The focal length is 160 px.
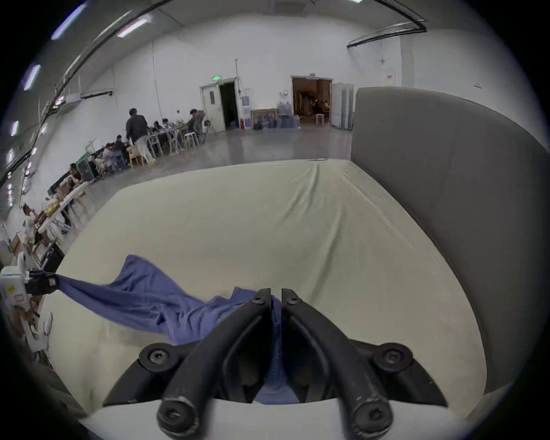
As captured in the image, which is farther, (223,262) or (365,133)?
(365,133)

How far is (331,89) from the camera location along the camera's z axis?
4.801 m

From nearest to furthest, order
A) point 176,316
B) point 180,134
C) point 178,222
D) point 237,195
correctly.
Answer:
point 176,316 → point 178,222 → point 237,195 → point 180,134

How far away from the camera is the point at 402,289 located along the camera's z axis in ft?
1.048

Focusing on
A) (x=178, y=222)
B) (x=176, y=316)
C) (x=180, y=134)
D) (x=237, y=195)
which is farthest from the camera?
(x=180, y=134)

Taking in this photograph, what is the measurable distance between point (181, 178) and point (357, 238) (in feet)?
3.513

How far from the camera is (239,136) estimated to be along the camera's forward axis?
4722mm

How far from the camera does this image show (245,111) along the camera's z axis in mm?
5301

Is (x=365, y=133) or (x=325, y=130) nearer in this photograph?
(x=365, y=133)

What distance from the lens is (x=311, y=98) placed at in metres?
5.770

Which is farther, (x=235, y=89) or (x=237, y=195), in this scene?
(x=235, y=89)

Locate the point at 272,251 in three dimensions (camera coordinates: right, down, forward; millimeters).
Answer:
(-7, 90, 466)

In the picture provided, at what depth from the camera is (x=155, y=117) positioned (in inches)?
189.24

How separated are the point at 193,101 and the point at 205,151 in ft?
11.624

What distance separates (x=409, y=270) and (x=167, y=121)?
22.852ft

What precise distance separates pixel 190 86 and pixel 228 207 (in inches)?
280.48

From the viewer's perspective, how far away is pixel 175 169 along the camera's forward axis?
2.800 meters

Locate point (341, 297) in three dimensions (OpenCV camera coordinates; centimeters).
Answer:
(15.8, 18.3, 33.9)

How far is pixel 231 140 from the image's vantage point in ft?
14.384

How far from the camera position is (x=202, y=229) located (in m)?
0.557

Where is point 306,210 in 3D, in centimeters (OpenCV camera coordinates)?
(11.7, -3.6, 60.3)

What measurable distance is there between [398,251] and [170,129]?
210.03 inches

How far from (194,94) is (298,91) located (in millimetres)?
4297
